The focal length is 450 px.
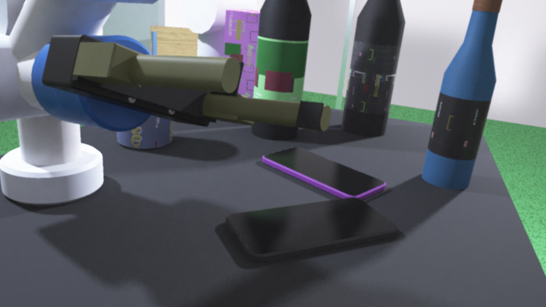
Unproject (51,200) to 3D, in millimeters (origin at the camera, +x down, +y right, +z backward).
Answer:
(45, -213, -430)

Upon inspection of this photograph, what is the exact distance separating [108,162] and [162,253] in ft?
0.705

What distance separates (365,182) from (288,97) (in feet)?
0.633

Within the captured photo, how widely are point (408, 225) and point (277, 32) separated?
325 millimetres

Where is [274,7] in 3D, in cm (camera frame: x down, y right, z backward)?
(-20.5, 0.2, -62.2)

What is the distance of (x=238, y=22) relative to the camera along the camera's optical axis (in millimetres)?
706

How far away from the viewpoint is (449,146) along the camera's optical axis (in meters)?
0.546

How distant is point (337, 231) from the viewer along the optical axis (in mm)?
419

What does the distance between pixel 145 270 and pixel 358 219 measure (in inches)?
8.31

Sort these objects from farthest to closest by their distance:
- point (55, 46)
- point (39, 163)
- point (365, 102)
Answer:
1. point (365, 102)
2. point (39, 163)
3. point (55, 46)

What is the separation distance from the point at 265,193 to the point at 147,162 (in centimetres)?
16.2

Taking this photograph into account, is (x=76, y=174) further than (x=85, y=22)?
Yes

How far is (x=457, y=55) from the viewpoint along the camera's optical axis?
53.2 cm

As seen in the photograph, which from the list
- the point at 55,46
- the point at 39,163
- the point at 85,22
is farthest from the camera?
the point at 39,163

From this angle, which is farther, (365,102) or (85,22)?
(365,102)

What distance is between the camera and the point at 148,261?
1.189 feet

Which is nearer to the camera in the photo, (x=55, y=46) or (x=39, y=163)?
(x=55, y=46)

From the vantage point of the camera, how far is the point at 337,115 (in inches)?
33.80

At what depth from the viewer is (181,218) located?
1.421ft

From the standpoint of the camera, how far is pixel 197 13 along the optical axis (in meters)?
0.808

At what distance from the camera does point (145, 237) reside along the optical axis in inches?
15.61

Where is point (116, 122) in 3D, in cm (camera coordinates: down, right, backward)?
(-2.2, -11.2, -31.9)

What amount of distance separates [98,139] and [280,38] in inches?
11.42
